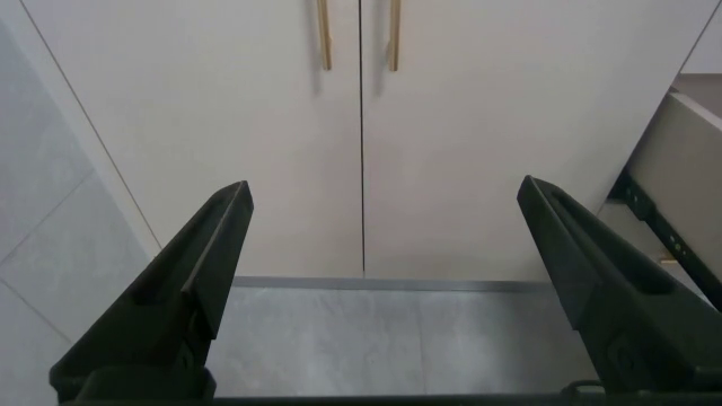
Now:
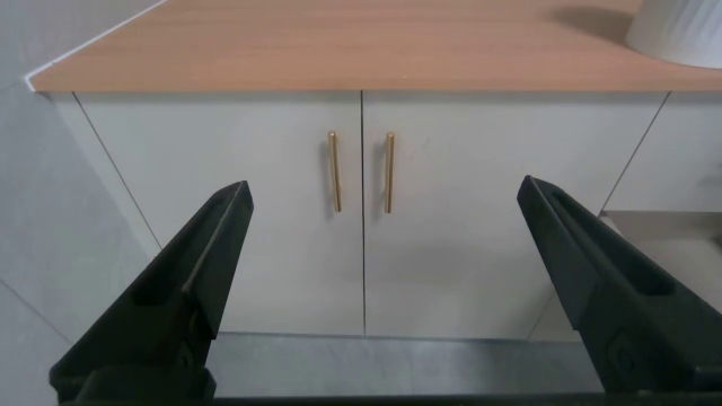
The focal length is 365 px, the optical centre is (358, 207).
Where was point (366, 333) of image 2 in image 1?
[365, 275]
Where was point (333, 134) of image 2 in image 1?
out of view
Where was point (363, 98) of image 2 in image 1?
out of view
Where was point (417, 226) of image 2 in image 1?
[431, 104]
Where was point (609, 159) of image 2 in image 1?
out of view
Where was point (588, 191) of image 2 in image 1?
[656, 45]
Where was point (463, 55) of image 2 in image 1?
out of view
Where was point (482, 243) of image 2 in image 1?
[512, 133]
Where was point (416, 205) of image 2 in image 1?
[430, 69]
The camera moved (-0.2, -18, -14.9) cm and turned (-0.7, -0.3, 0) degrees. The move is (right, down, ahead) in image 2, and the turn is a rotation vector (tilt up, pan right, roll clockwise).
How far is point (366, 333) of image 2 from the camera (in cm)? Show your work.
Match in image 1: (365, 275)
Lens distortion: small
With the camera's turn undone = (365, 275) rotated by (0.7, 0.3, 0) degrees = (367, 270)
Disparity in y = 270 − 333 = -63 px
Pixels from centre = 270 − 207 = 63 px
Depth = (focal length × move down − pixels from centre × move ahead) / disparity = (365 × (-18) − 63 × (-14.9)) / (-63) = (-6570 − (-938.7)) / (-63) = -5631.3 / (-63) = 89.4 cm
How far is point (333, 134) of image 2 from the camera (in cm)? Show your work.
Match in image 1: out of view, so can't triangulate
Estimated depth ≈ 48.9 cm
